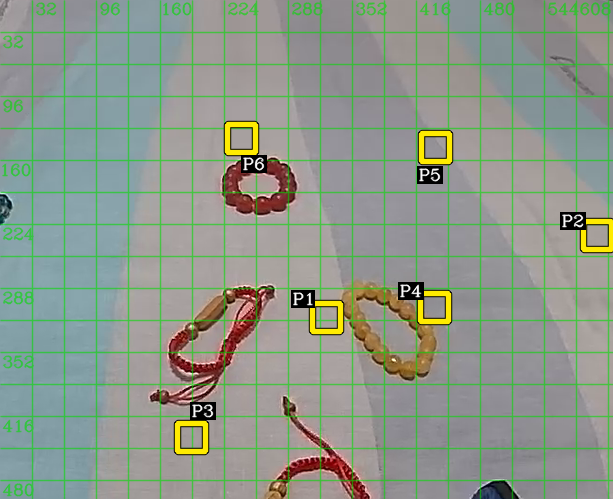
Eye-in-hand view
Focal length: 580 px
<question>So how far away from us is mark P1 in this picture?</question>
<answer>36.3 cm</answer>
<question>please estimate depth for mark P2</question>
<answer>48.2 cm</answer>
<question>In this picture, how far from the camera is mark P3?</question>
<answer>28.3 cm</answer>
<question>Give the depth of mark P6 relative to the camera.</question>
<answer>55.4 cm</answer>
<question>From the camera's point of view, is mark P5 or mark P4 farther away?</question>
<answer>Mark P5</answer>
